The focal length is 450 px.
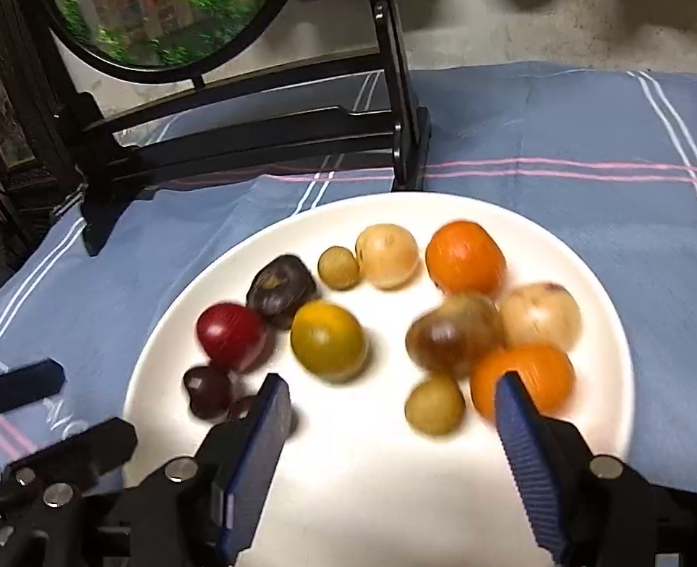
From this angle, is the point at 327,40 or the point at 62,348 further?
the point at 327,40

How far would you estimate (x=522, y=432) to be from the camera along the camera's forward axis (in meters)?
0.09

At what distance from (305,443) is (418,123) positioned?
265mm

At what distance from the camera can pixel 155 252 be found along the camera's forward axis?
0.37 metres

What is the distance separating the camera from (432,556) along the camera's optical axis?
156 mm

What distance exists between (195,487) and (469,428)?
0.486 feet

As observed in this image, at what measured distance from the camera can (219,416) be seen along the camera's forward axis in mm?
222

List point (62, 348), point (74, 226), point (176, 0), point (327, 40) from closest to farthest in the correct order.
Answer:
point (176, 0), point (62, 348), point (74, 226), point (327, 40)

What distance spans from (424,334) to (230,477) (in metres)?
0.13

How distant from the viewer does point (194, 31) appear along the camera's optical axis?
306 mm

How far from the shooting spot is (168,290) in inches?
12.43

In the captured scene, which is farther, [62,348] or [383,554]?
[62,348]

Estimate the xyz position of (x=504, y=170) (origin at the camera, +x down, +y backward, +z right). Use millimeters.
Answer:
(-84, -307, 114)

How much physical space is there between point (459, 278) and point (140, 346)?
0.22 m

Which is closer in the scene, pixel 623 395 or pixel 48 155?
pixel 623 395

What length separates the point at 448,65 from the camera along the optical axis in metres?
0.90

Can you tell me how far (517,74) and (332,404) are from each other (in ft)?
1.26

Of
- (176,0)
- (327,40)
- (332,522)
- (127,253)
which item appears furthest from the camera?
(327,40)

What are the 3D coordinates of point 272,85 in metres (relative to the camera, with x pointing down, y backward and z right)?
(-0.156, -0.326, -0.063)

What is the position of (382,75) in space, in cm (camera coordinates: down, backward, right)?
(-24.4, -48.2, 3.6)

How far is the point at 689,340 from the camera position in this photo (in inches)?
6.92

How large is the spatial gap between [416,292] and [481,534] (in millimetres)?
143

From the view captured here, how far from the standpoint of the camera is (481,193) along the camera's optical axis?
299 millimetres
